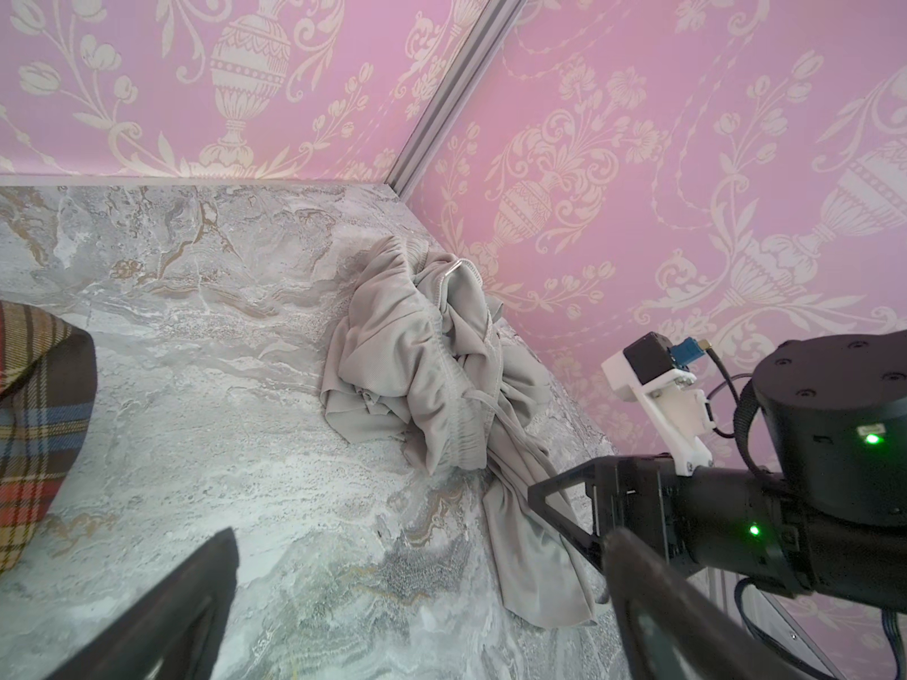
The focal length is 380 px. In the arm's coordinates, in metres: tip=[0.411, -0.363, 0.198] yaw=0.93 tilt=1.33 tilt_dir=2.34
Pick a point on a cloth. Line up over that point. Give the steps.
Cloth: at (429, 364)
Where the gripper would land: (228, 672)
Error right in the image ≈ 0.083 m
Error up in the image ≈ 0.185 m
Image right, in the arm's axes = (cos(yaw), sin(yaw)) = (cos(0.93), sin(0.93)) = (0.598, 0.802)
Image up, in the arm's axes = (-sin(yaw), cos(yaw)) = (-0.802, 0.598)
Move = error right × image right + error up × image up = 0.083 × (0.598, 0.802) + 0.185 × (-0.802, 0.598) = (-0.099, 0.177) m
Goal = tip + move = (0.411, -0.363) + (-0.099, 0.177) = (0.312, -0.186) m
Length of the move = √((-0.099)² + 0.177²) = 0.203 m
Lined up already (within 0.02 m)? 0.203 ≥ 0.02, so no
